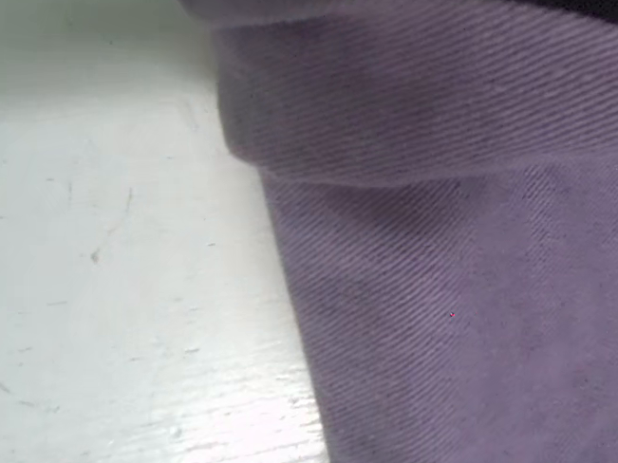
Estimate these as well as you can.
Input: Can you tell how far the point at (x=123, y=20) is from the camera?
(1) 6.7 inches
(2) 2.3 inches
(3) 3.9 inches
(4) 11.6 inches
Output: (1)
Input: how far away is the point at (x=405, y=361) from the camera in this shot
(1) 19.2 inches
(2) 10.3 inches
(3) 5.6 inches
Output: (3)
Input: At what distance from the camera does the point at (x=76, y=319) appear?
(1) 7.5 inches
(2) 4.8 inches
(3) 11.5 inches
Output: (1)
